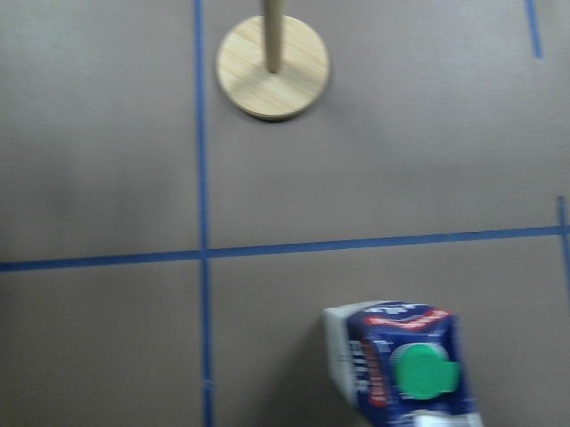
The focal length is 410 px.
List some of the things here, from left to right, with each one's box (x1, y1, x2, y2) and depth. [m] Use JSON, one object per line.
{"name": "wooden paper towel holder", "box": [216, 0, 330, 121], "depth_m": 0.453}
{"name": "blue carton", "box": [324, 302, 483, 427], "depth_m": 0.252}

